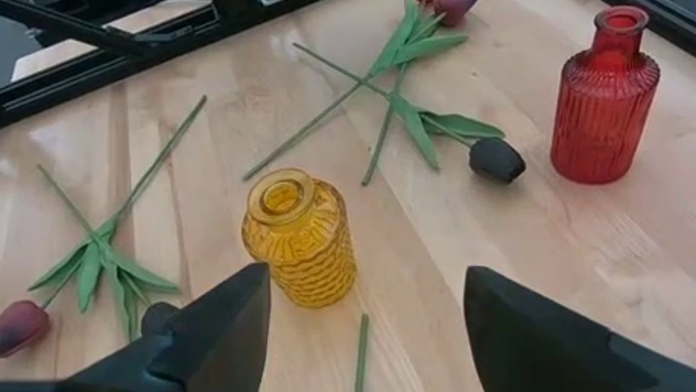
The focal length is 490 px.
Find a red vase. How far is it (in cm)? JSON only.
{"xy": [604, 94], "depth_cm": 32.0}
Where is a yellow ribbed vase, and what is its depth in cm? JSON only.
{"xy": [297, 239], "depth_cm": 30.8}
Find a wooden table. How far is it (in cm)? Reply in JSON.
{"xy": [687, 225], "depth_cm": 34.0}
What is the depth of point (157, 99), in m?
0.604
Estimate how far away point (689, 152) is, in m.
0.377
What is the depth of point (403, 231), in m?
0.394
